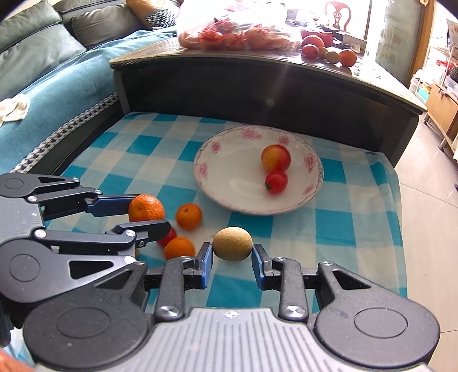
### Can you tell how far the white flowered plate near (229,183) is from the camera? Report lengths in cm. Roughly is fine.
The white flowered plate near (229,183) sits about 29 cm away.

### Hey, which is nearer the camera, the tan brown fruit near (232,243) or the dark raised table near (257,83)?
The tan brown fruit is closest.

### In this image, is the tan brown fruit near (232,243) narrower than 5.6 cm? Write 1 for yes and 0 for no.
1

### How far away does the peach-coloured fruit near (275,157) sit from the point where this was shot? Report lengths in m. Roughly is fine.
Roughly 0.27 m from the viewpoint.

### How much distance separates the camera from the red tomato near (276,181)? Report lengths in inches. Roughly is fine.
Estimated at 10 in.

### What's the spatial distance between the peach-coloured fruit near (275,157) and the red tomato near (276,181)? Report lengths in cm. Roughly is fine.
About 4 cm, straight-line.

